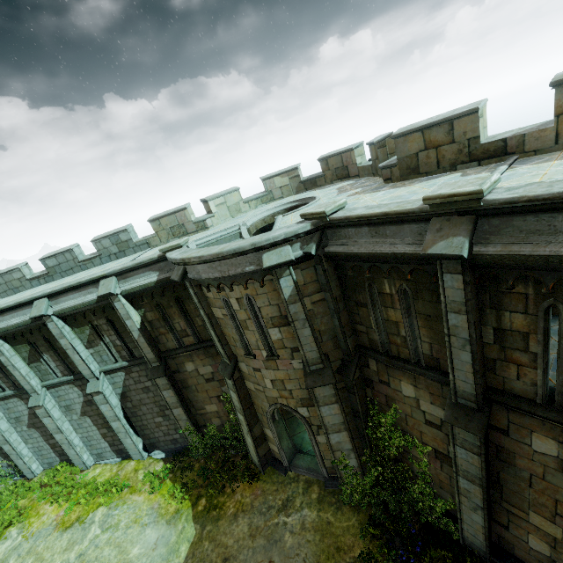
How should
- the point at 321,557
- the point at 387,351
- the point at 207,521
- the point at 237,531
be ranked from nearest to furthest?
the point at 387,351, the point at 321,557, the point at 237,531, the point at 207,521

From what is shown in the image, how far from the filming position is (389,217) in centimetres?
612

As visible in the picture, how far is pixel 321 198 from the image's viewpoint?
38.6 feet

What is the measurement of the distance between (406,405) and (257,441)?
695 cm

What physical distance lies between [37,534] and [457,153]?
75.8 feet

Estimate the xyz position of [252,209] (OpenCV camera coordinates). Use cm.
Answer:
(-166, -416, 1634)

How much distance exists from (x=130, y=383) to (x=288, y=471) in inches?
348

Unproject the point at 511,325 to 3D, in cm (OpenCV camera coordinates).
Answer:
(455, 86, 557)

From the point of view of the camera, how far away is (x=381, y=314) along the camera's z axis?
7.95 metres

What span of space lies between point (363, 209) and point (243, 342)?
20.6 ft

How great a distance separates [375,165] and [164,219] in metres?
10.6

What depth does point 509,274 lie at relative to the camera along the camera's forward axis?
5.11 metres

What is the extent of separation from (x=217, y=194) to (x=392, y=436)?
13.5 m

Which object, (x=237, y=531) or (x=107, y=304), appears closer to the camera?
(x=237, y=531)

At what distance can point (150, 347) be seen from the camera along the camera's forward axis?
42.7 ft

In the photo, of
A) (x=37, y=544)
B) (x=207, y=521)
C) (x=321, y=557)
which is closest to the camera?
(x=321, y=557)

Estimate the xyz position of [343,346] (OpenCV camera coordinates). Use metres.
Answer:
(2.06, 2.14, 9.34)

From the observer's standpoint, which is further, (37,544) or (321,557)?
(37,544)

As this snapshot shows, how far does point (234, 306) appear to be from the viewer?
9531 mm

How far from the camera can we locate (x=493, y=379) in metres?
6.42

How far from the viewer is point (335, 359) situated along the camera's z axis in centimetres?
962

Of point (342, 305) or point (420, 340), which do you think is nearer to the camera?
point (420, 340)

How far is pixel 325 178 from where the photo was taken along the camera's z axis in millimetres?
15234
